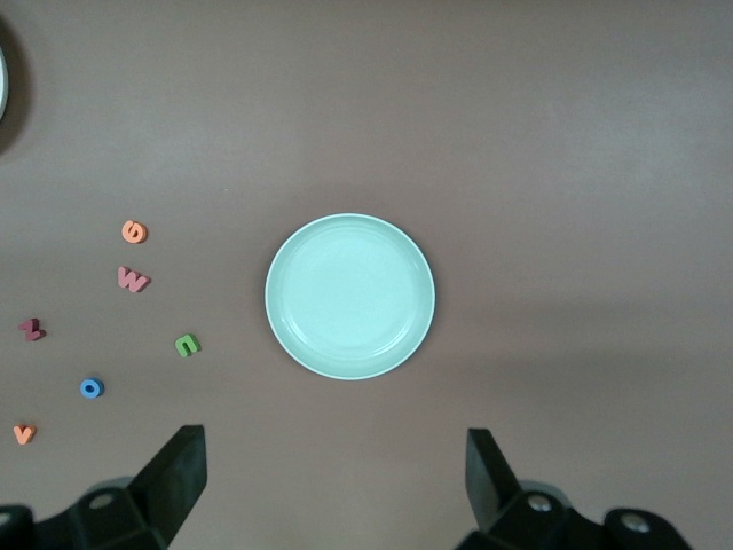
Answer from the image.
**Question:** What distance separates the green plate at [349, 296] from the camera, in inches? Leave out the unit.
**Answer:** 21.2

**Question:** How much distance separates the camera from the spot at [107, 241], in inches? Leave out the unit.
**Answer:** 21.2

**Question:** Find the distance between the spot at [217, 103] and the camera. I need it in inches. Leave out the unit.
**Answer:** 20.2

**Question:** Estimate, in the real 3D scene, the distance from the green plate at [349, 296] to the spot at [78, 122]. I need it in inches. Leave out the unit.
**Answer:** 15.0

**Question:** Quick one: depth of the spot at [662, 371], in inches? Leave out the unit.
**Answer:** 21.6

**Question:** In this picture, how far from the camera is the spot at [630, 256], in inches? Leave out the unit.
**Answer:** 20.8

